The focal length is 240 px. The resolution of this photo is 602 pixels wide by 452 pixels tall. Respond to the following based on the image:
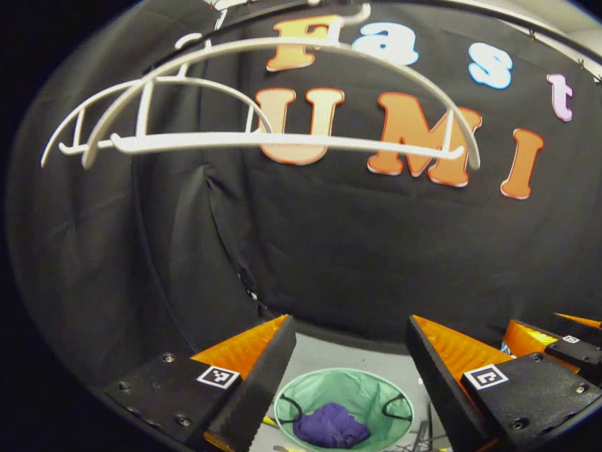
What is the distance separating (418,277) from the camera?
85.9 cm

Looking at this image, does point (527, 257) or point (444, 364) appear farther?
point (527, 257)

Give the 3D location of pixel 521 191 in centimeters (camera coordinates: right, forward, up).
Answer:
(78.8, 55.7, 14.3)

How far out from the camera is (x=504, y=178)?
575mm

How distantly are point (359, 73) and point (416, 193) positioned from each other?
20.74 inches

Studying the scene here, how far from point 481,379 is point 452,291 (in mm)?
996

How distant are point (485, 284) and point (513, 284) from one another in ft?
0.517

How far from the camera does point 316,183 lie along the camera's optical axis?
0.861 m

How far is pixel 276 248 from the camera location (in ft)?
3.497

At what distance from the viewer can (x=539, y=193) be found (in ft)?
1.700

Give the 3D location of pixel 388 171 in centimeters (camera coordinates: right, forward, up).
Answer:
(29.5, 74.1, 21.5)

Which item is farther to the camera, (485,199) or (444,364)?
(485,199)

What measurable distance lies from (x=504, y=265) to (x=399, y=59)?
100.0cm

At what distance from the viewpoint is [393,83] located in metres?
0.592

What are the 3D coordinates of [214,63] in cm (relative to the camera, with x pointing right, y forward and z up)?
(-40.3, 67.3, 71.6)

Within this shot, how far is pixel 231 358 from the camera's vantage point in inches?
4.17

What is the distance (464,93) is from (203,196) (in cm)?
108.7

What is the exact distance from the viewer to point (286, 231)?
1004 mm

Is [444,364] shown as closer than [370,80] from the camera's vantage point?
Yes

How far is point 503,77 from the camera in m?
0.412

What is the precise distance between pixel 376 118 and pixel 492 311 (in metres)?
1.132
